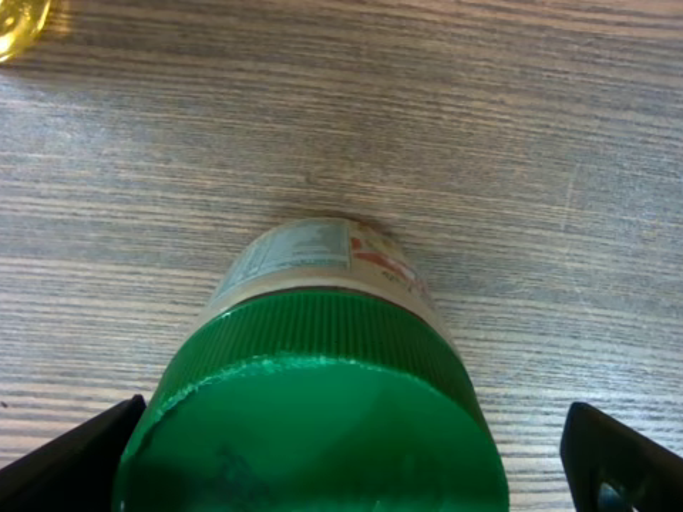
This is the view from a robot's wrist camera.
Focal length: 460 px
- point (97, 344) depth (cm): 15.9
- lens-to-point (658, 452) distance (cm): 6.8
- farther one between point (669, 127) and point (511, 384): point (511, 384)
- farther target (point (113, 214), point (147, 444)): point (113, 214)
